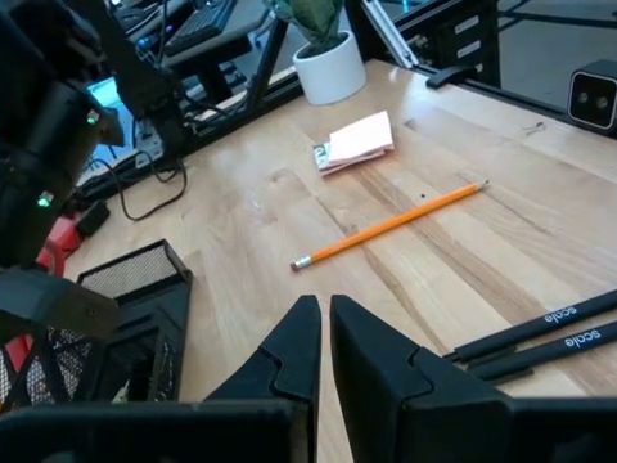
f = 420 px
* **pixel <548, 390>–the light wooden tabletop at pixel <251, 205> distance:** 0.345 m.
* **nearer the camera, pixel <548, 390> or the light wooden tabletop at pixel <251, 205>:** Pixel <548, 390>.
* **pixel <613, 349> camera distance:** 0.238 m.
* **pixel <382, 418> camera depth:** 0.068 m.
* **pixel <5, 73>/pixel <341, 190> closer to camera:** Pixel <5, 73>.
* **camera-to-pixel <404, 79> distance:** 0.601 m.
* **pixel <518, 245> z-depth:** 0.314 m.
